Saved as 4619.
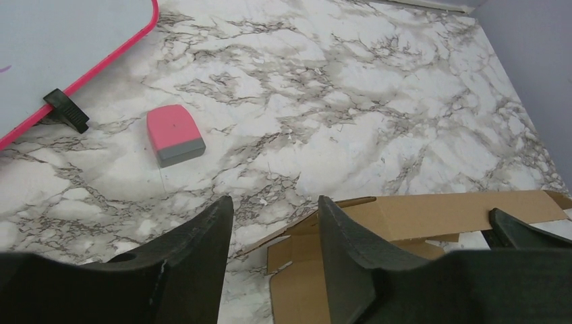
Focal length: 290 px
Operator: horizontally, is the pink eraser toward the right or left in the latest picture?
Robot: left
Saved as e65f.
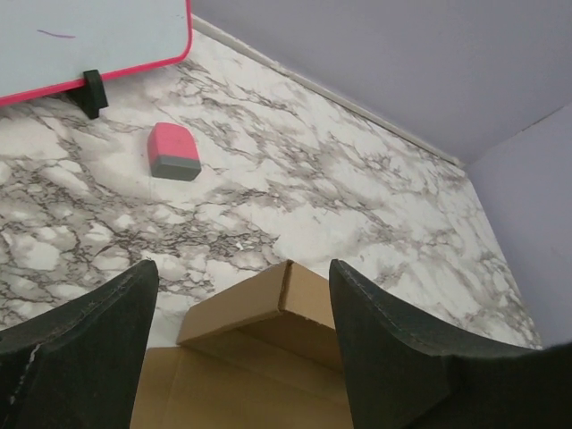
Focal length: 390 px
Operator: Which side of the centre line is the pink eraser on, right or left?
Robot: left
